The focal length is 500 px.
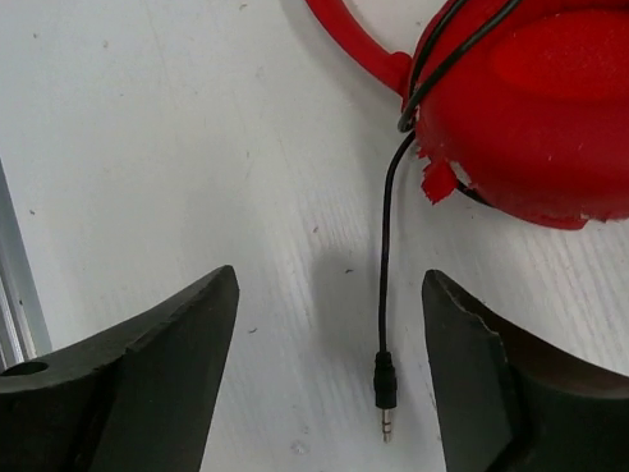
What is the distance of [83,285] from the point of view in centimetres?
22.5

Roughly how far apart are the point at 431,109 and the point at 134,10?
152 millimetres

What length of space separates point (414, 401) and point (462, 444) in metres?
0.089

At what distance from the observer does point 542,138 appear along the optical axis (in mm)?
110

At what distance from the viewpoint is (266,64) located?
19.9 cm

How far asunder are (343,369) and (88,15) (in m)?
0.187

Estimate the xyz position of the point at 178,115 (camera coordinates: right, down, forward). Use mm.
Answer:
(-56, -50, 211)

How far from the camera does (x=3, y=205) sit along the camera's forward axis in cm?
24.3

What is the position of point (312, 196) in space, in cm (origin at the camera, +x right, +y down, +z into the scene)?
(-0.1, -1.5, 19.3)

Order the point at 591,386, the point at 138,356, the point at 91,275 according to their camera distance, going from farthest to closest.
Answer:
the point at 91,275
the point at 138,356
the point at 591,386

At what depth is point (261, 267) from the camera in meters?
0.200

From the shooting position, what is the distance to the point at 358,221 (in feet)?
0.617

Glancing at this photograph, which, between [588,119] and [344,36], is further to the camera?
[344,36]

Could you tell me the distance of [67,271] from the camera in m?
0.227

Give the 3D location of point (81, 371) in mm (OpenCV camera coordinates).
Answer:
(-34, 20, 75)

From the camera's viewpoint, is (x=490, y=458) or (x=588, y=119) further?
(x=588, y=119)

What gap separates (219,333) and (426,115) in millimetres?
78

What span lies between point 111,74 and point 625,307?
0.222 m

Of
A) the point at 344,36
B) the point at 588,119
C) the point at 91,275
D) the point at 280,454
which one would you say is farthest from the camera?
the point at 91,275

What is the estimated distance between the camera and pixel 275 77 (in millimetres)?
198

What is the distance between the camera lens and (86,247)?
22.5 centimetres

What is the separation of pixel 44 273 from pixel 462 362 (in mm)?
200

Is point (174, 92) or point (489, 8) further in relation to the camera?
point (174, 92)
